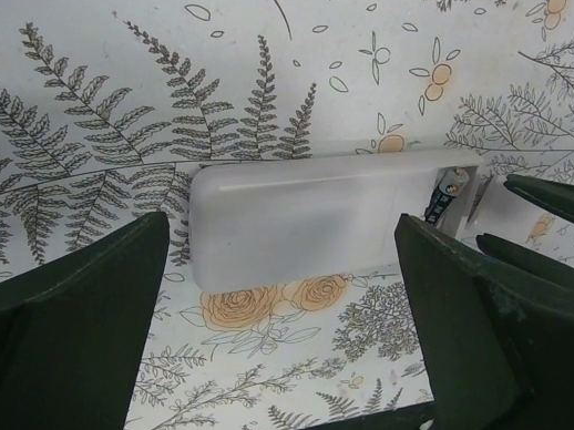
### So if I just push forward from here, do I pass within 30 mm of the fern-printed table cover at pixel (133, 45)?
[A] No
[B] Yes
[A] No

